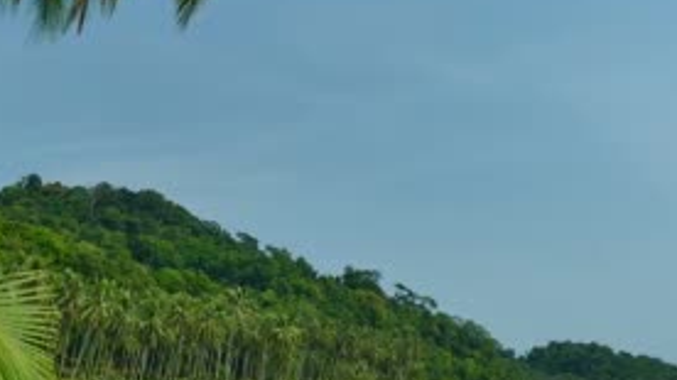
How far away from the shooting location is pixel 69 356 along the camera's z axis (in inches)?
2916

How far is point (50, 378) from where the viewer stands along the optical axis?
12.1 feet

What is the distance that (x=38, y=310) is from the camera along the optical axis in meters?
3.71

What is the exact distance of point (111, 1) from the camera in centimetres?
911

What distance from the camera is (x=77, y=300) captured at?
6685cm

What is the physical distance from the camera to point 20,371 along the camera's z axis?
359 cm

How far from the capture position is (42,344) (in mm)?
3843

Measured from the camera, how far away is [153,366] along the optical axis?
8006cm

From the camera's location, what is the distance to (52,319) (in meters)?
3.84
